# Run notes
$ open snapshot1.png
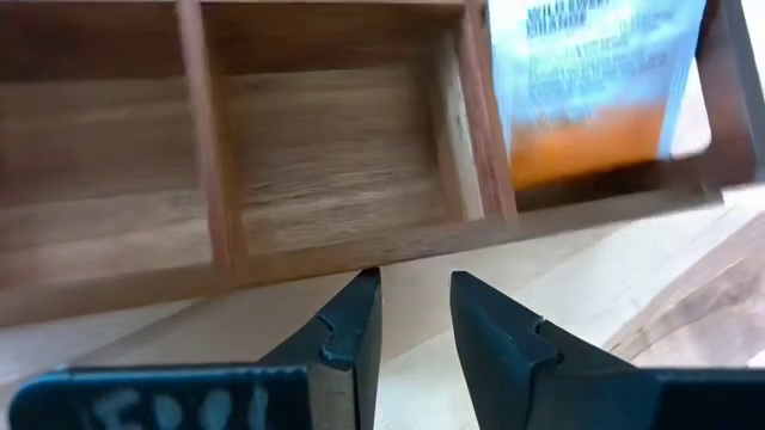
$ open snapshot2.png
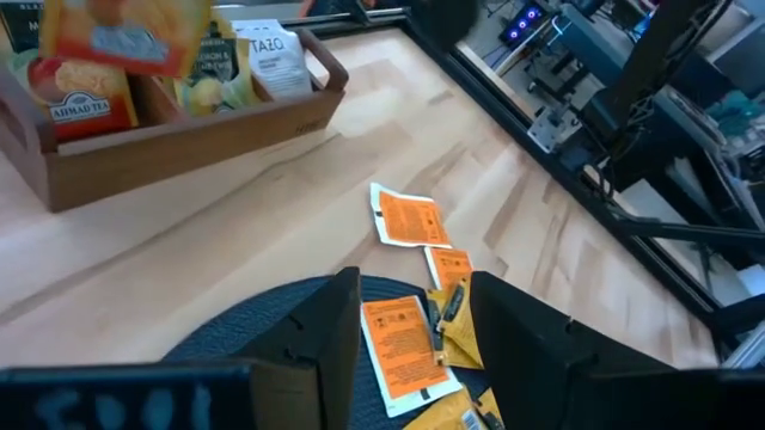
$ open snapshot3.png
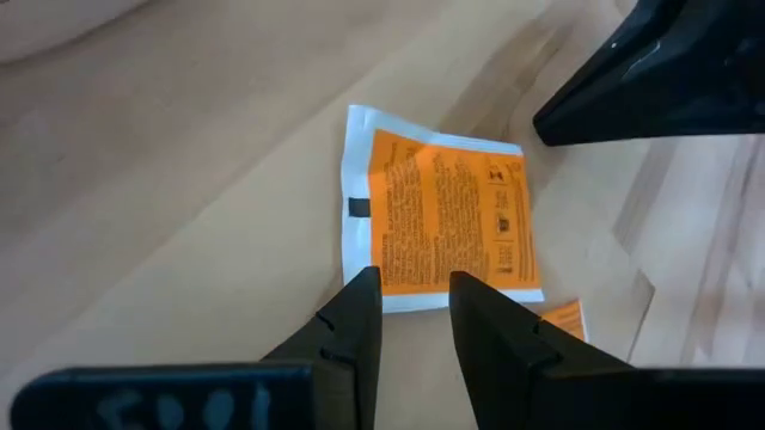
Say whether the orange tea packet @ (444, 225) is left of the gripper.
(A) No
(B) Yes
A
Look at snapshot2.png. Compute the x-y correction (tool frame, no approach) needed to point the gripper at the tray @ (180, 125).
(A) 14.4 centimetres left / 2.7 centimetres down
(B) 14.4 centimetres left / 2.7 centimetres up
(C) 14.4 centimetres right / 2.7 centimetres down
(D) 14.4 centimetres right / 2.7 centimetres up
B
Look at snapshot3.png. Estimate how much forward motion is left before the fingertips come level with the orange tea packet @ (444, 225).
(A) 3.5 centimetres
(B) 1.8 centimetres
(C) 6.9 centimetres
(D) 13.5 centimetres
A
